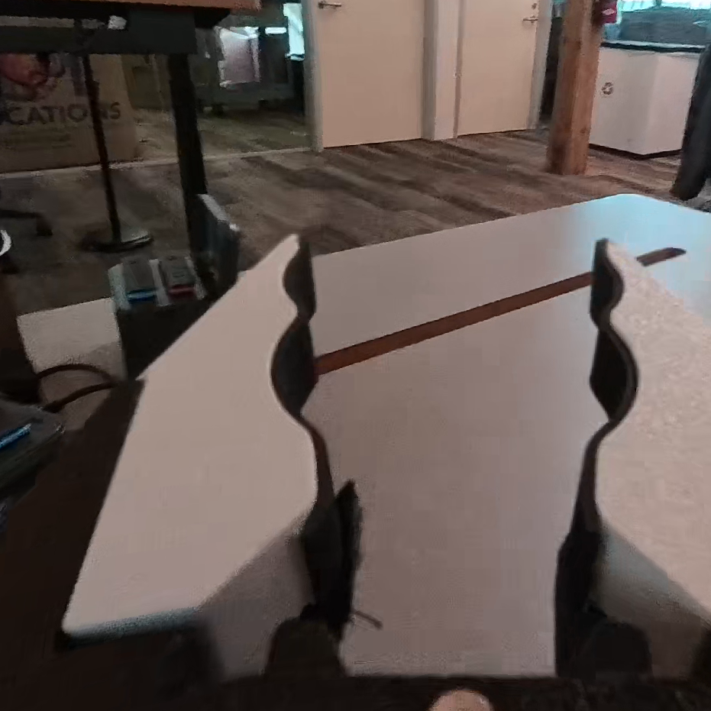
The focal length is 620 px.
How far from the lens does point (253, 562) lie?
7.1 centimetres

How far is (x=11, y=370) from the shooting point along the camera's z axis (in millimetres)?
383

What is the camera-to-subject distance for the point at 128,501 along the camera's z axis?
0.263ft

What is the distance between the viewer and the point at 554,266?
20.59 inches

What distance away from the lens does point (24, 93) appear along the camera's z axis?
3.111m

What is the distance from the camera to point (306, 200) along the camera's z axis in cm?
305.5

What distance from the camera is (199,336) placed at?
0.105 meters

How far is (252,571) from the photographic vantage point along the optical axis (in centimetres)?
7.0

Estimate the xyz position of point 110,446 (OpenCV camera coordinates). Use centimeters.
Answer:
(-3.1, 1.1, 8.8)

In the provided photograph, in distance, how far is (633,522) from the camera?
0.224ft
